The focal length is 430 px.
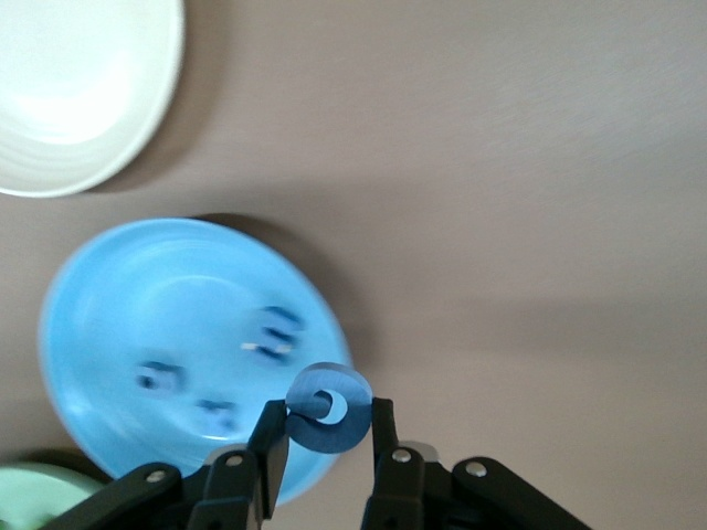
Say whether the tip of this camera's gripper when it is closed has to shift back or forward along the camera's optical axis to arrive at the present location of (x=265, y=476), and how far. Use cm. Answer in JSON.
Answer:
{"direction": "back", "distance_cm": 4.1}

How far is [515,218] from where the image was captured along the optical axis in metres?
0.235

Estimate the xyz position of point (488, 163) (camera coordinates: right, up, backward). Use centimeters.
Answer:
(7.2, 5.6, -23.0)

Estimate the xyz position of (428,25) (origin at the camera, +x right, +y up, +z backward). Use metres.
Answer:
(0.037, 0.124, -0.218)

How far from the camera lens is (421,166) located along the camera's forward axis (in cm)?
23.6

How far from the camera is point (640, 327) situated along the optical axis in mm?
240

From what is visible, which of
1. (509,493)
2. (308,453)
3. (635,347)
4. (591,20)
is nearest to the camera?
(509,493)

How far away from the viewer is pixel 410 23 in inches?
8.64

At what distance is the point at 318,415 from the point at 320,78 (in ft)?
0.579

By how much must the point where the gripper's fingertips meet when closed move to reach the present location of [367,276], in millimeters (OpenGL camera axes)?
(17, 54, -92)

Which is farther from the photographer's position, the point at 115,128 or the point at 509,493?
the point at 115,128

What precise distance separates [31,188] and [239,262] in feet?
0.413

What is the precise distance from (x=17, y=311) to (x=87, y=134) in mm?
143

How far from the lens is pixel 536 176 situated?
9.00 inches

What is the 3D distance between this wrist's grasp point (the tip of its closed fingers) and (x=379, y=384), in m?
0.112

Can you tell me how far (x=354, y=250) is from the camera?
0.829 feet

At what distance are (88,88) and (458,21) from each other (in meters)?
0.212

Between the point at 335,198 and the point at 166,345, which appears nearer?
the point at 335,198

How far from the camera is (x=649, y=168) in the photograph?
220 millimetres

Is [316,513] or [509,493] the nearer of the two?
[509,493]

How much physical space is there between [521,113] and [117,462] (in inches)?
13.23

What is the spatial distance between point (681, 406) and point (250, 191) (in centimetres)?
28.3

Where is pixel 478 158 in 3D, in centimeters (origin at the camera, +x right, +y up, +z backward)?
(6.6, 5.9, -23.1)

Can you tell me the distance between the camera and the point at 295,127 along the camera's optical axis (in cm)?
24.0

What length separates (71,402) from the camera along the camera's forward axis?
0.282 m

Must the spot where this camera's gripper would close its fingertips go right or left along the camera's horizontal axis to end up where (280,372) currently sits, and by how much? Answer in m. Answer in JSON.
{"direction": "left", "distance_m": 0.038}

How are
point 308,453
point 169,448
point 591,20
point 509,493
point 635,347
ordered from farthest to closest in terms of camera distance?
point 169,448 > point 308,453 > point 635,347 > point 591,20 > point 509,493
